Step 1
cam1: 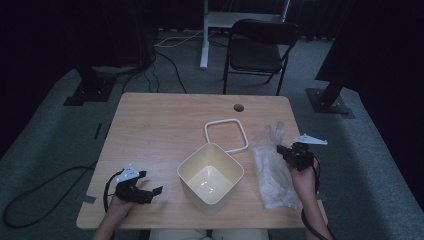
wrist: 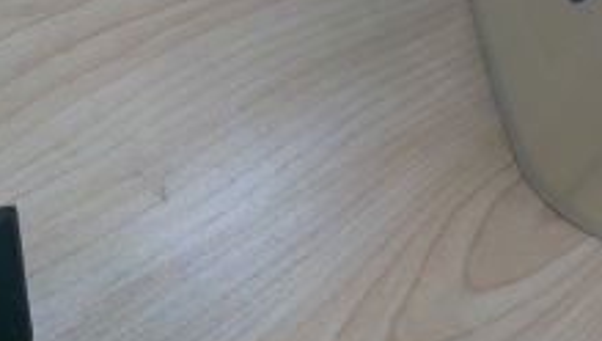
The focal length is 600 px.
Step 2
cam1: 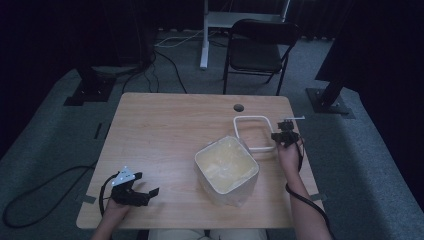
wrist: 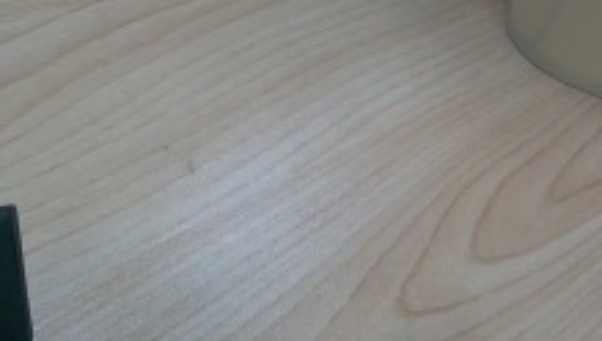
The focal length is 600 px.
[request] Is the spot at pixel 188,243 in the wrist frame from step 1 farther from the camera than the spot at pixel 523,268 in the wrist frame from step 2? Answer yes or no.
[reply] no
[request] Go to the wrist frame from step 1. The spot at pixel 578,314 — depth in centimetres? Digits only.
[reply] 14.8
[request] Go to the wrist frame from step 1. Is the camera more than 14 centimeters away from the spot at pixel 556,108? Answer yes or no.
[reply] yes
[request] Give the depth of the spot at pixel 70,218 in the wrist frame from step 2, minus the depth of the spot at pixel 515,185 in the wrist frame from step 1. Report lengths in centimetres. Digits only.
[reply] -4.3
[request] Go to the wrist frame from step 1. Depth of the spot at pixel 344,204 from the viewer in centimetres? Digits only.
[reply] 15.2
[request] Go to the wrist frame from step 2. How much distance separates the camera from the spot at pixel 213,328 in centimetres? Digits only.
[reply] 12.2
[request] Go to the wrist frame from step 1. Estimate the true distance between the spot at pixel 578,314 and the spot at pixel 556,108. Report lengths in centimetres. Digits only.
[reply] 6.0
